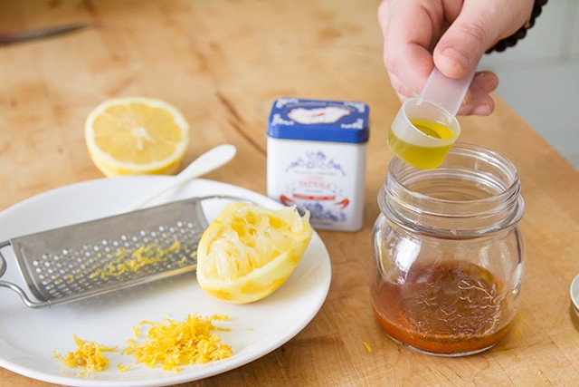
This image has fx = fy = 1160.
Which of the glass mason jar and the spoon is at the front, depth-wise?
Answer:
the glass mason jar
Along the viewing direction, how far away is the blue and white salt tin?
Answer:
approx. 26.9 inches
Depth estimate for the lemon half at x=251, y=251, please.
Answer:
approx. 24.2 inches
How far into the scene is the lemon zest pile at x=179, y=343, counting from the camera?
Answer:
approx. 23.1 inches
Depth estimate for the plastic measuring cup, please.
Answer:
approx. 23.3 inches
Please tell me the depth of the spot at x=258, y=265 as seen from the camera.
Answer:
approx. 24.1 inches
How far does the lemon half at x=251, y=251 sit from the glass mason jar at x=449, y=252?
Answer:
approx. 4.1 inches
